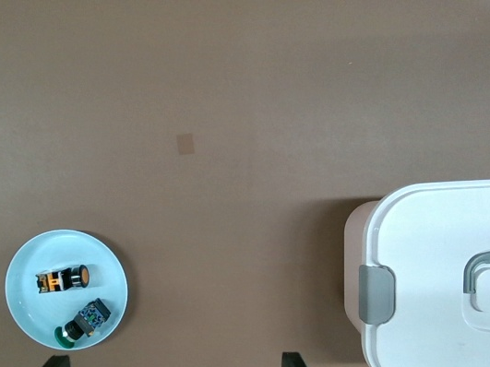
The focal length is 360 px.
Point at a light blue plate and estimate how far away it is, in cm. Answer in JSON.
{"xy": [55, 249], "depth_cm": 54.3}
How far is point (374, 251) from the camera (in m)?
0.387
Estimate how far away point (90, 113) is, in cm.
52.5
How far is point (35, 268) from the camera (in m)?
0.547
